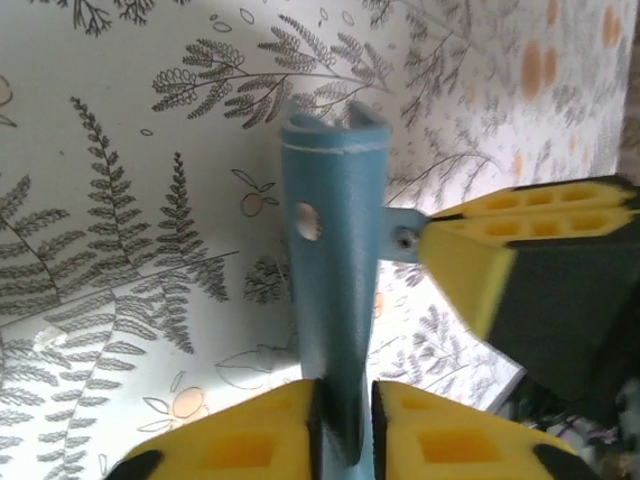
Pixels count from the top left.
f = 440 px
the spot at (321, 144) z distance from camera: 73mm
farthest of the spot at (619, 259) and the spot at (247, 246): The spot at (247, 246)
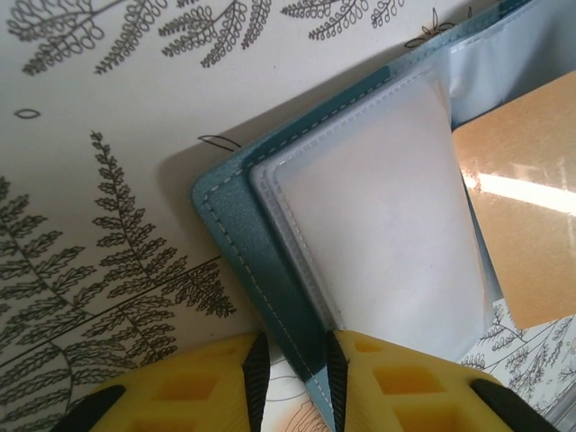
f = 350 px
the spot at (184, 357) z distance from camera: 76mm
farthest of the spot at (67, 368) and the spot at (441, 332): The spot at (441, 332)
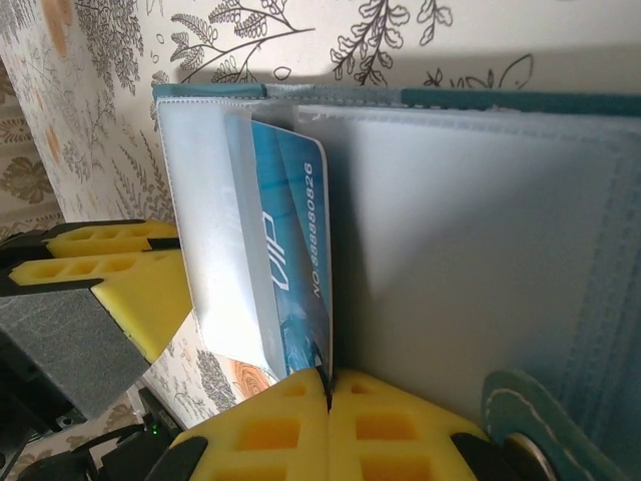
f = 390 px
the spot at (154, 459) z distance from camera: 367mm
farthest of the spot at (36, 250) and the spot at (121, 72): The spot at (121, 72)
